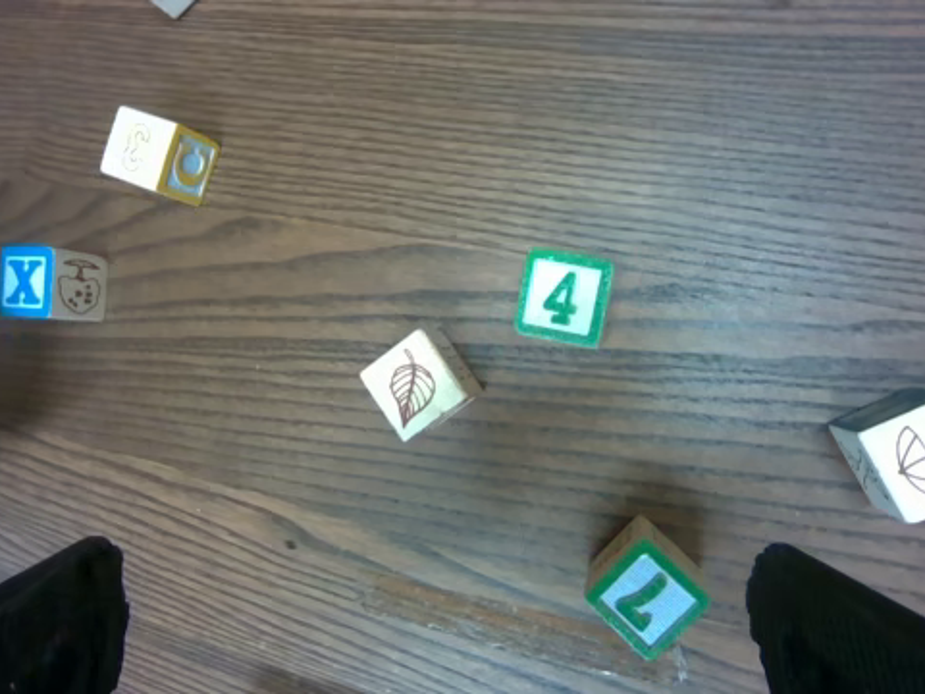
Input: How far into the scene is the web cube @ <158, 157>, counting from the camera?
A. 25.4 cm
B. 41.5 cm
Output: A.
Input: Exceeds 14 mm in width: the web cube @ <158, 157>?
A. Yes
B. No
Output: A.
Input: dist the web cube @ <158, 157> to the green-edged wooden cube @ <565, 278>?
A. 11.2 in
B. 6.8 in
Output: B.
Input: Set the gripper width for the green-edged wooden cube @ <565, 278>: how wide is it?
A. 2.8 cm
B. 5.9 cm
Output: A.
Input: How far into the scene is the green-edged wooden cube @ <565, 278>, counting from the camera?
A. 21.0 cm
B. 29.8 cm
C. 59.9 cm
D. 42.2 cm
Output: A.
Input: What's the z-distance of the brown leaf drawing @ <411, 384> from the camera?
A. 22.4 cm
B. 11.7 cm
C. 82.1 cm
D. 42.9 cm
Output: A.
